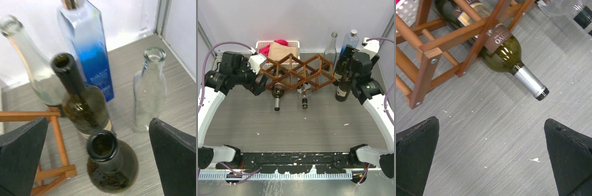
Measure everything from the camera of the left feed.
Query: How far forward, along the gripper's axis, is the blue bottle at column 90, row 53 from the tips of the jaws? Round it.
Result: 7 in
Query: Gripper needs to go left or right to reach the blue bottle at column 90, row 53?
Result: Left
